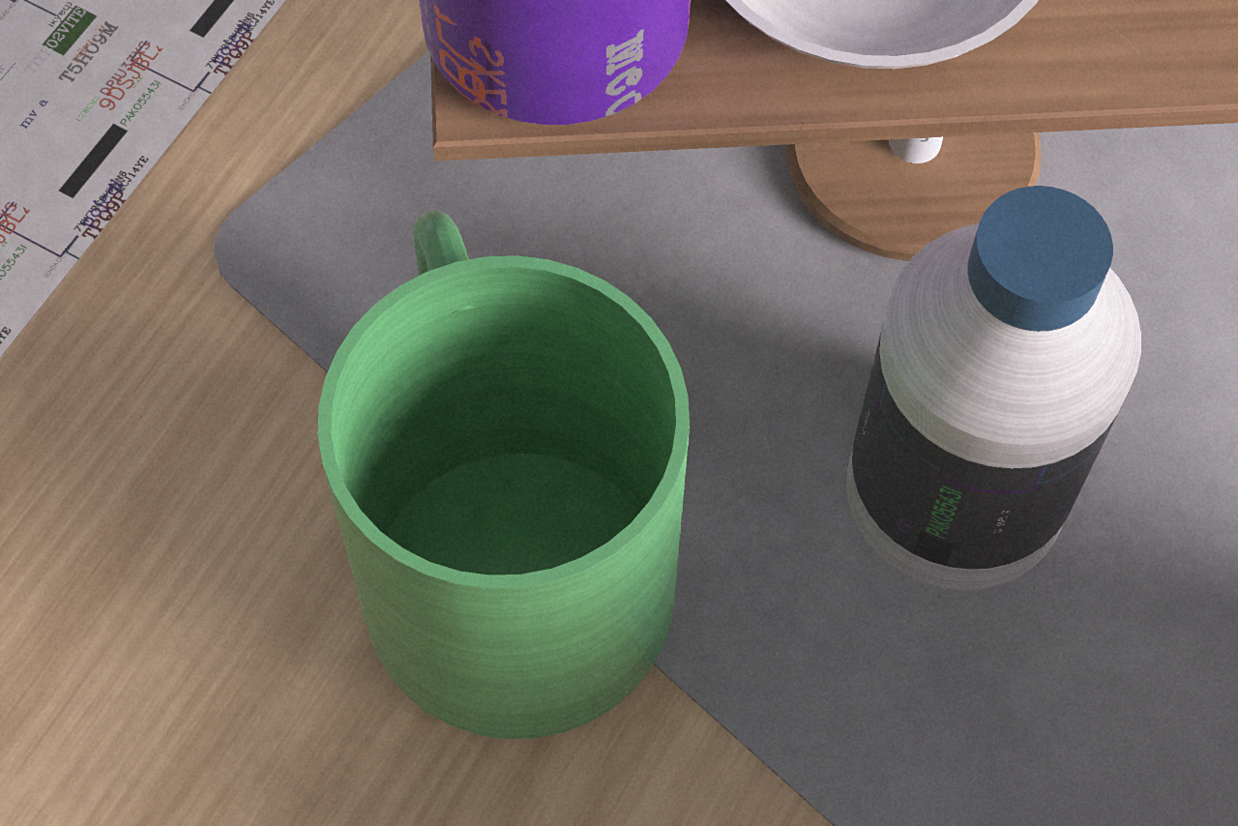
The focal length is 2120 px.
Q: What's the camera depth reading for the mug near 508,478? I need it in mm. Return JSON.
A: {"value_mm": 577}
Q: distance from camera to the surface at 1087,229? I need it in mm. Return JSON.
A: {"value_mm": 468}
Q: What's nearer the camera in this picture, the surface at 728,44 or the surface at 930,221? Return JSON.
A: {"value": "surface at 728,44"}
